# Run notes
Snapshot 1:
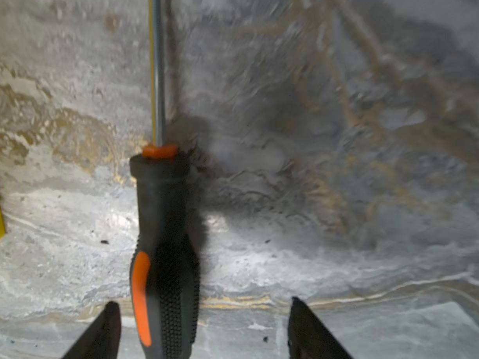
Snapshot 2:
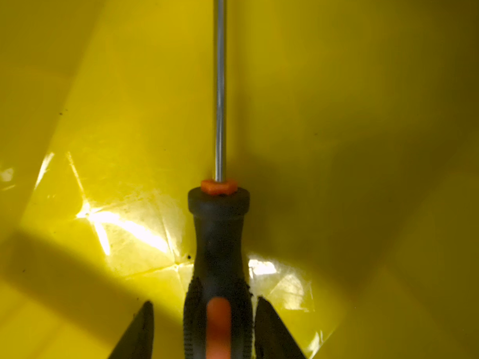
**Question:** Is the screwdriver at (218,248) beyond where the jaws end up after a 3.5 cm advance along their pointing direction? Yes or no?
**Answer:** no

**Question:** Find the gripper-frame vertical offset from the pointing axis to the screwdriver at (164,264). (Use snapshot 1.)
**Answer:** up by 0.6 cm

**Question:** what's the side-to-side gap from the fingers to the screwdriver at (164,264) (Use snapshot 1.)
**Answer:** left by 1.6 cm

